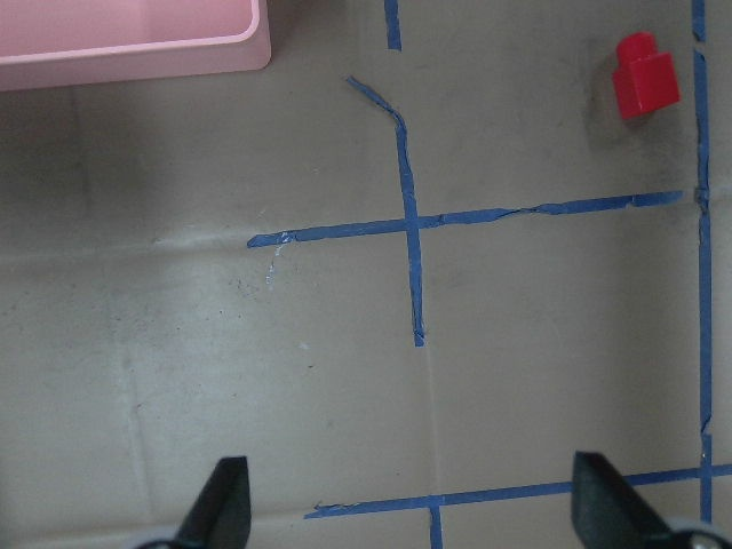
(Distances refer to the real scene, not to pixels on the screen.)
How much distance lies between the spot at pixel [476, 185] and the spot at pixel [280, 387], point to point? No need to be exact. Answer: Roughly 9 in
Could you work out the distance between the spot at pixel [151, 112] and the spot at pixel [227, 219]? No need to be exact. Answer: Roughly 4 in
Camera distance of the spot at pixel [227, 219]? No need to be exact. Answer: Roughly 17 in
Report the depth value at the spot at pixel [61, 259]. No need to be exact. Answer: Roughly 17 in
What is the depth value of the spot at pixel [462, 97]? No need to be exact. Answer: Roughly 16 in
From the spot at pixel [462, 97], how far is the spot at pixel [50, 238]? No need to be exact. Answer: Roughly 14 in
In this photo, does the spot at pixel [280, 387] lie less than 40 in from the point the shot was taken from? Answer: Yep
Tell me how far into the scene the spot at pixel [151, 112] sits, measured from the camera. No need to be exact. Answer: Roughly 16 in
